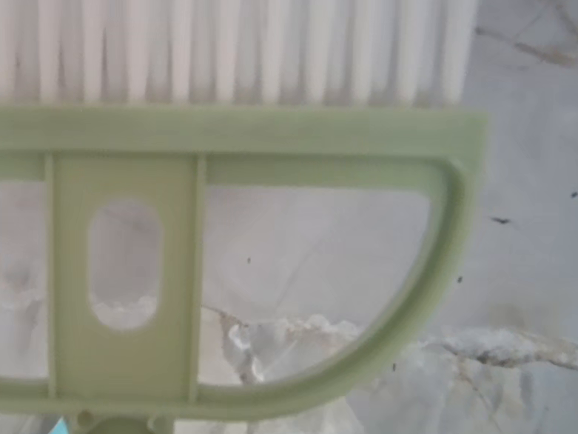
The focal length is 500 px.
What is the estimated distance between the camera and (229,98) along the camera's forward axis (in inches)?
3.07

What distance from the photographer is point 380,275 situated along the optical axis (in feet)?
0.57

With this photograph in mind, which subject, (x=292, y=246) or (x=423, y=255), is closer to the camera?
(x=423, y=255)

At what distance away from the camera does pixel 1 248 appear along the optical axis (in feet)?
0.46

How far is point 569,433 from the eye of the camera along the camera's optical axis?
0.20m

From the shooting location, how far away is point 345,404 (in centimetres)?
17.5

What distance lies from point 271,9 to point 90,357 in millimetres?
57

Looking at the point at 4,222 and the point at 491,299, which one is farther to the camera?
the point at 491,299

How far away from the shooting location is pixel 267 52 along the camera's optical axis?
80mm

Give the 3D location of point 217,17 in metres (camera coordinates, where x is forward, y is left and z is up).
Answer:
(0.077, 0.011, 0.029)

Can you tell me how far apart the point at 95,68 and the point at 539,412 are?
7.01 inches

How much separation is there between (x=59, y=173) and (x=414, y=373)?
143 millimetres

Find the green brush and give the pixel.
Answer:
(127, 127)

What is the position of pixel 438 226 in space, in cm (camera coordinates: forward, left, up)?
(9.1, -2.2, -0.1)

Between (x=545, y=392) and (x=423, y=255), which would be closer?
(x=423, y=255)

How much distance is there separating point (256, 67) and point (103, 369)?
50mm

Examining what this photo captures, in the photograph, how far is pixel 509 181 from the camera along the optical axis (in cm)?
18.4

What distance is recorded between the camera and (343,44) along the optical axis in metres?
0.08
